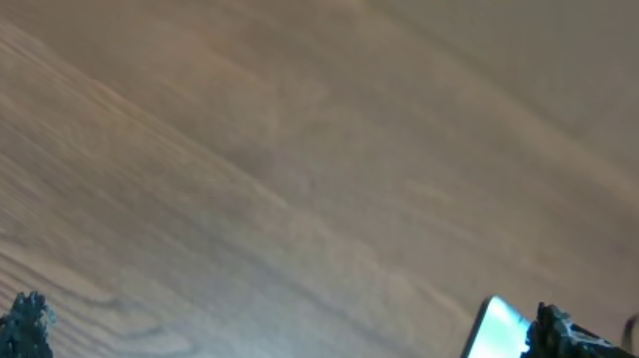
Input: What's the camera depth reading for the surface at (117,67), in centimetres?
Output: 48.1
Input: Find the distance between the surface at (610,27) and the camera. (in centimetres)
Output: 65.0
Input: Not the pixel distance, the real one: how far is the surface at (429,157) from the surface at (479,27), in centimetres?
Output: 23.2
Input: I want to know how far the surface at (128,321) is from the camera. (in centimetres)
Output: 37.2
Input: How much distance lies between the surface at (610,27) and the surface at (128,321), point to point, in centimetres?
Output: 65.3
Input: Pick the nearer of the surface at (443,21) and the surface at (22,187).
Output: surface at (22,187)
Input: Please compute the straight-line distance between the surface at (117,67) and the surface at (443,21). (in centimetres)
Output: 45.6
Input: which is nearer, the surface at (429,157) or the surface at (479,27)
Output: surface at (429,157)
